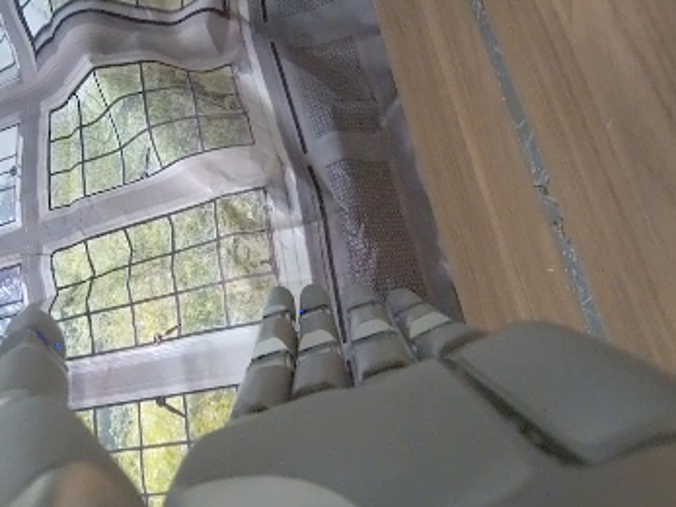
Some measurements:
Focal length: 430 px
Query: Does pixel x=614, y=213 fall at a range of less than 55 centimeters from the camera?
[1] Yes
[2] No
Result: [1]
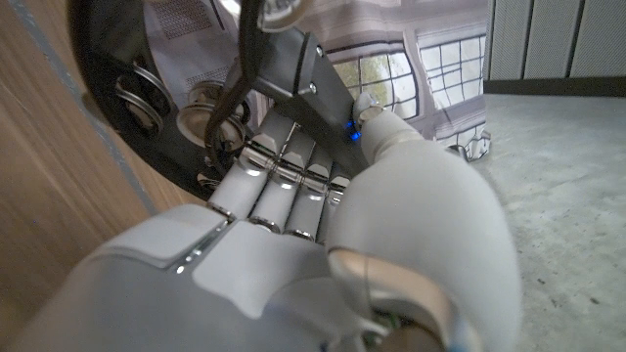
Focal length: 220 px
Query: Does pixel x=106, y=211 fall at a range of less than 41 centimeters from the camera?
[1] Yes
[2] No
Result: [1]
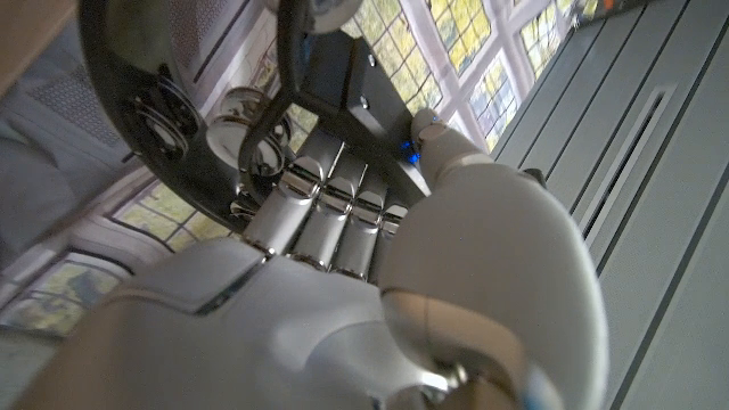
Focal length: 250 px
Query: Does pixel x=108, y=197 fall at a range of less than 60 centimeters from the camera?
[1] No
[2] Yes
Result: [2]
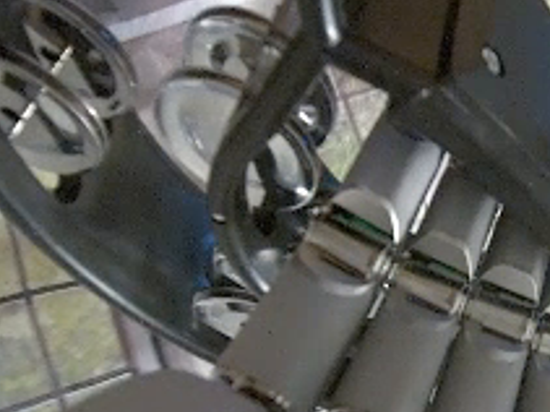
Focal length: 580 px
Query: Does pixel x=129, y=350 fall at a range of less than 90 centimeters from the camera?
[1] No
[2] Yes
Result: [2]
